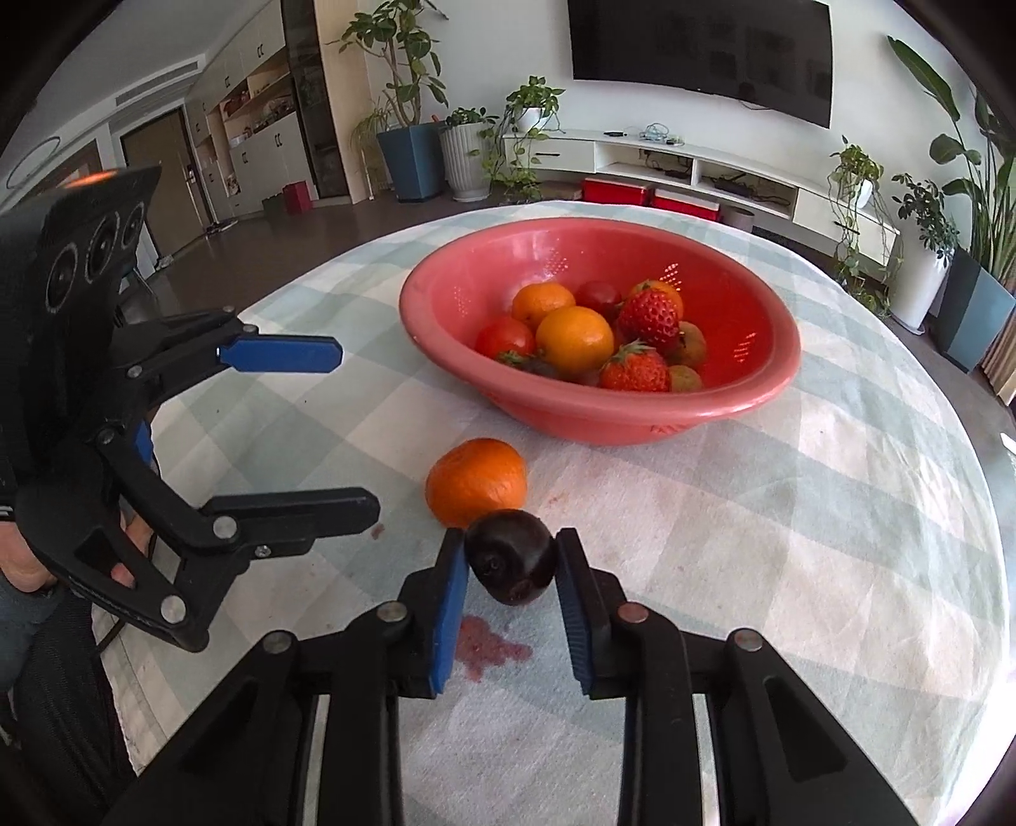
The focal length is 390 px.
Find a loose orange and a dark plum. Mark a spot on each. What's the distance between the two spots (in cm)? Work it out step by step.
Loose orange: pixel (477, 480), depth ≈ 14.2 cm
Dark plum: pixel (508, 563), depth ≈ 10.6 cm
Gap in the image plane ≈ 2.3 cm
Depth gap = 14.2 − 10.6 = 3.6 cm
Distance = √(gap in the image plane² + depth gap²) = √(2.3² + 3.6²) = 4.3 cm
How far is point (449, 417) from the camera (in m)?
0.208
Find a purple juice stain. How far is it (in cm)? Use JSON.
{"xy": [489, 649], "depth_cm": 12.3}
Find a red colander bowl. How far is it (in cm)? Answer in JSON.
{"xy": [762, 388], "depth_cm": 11.3}
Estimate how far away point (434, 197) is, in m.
2.517
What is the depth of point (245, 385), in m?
0.247
